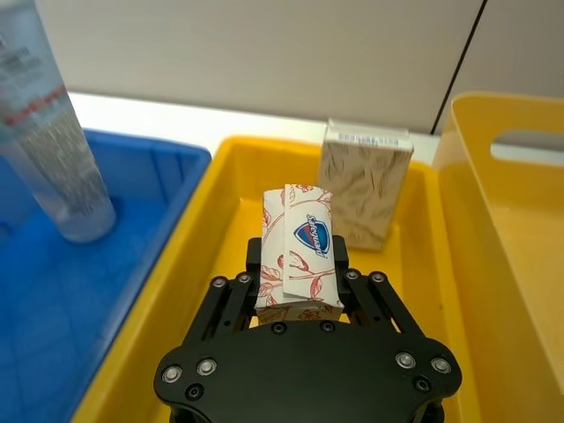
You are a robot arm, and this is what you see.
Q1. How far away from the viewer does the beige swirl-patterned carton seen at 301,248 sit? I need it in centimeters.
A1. I'd estimate 15.8 centimeters.

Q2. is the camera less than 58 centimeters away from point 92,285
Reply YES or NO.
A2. YES

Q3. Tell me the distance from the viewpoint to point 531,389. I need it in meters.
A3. I'd estimate 0.136 meters.

